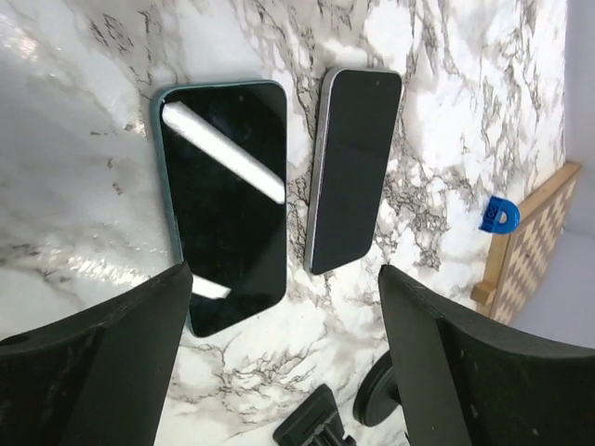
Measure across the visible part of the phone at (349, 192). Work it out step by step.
True size ~ 14.4 cm
Opposite edges: (340, 266), (364, 70)
Size in pixels = sqrt((364 - 340)**2 + (266 - 70)**2) = 197 px
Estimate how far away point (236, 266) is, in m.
0.219
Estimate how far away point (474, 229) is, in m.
0.477
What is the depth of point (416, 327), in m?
0.104
